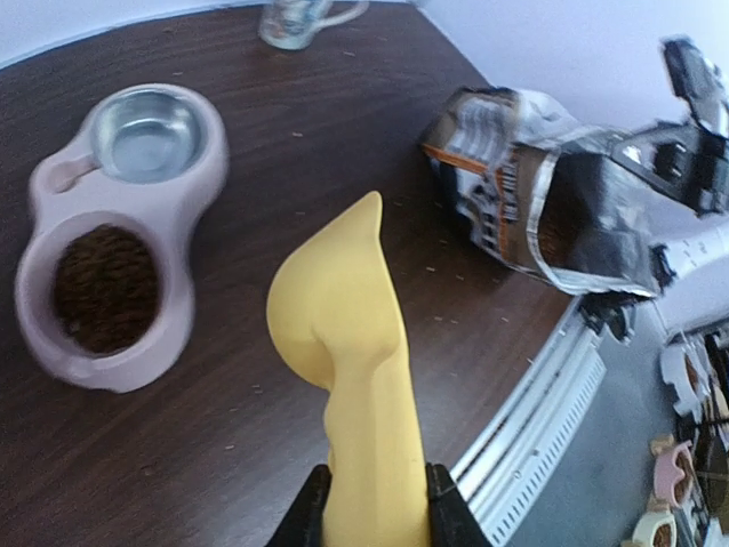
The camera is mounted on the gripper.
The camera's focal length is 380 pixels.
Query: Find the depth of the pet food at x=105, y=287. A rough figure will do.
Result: It's about 0.27 metres away.
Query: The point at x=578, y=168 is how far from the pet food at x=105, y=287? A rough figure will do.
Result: Somewhere around 0.42 metres.
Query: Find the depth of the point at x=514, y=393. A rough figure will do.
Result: That's 0.44 metres.
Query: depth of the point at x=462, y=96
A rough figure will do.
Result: It's 0.43 metres away.
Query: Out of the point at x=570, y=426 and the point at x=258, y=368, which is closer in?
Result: Should be the point at x=258, y=368.
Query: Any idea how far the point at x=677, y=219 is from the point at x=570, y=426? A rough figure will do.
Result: approx 0.44 metres
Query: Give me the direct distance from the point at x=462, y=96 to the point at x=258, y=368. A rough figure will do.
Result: About 0.38 metres apart.
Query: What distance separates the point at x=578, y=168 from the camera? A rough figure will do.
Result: Roughly 0.30 metres from the viewpoint.
